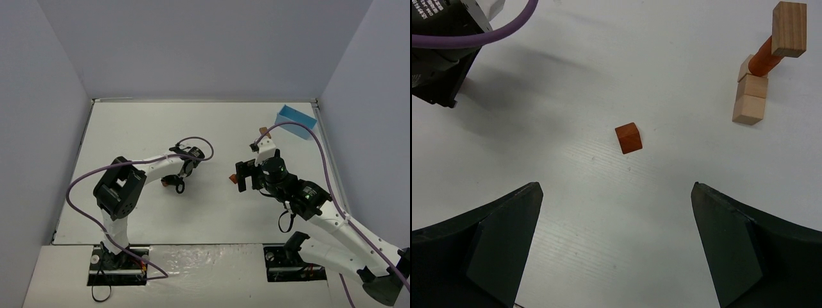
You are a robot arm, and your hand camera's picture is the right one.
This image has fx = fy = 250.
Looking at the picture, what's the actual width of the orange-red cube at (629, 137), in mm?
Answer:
Maybe 30mm.
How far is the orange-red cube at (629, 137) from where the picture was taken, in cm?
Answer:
It's roughly 34.4cm from the lens.
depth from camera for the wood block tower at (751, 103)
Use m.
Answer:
The depth is 0.333m.
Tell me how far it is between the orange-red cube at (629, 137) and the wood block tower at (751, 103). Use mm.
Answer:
Around 168mm.
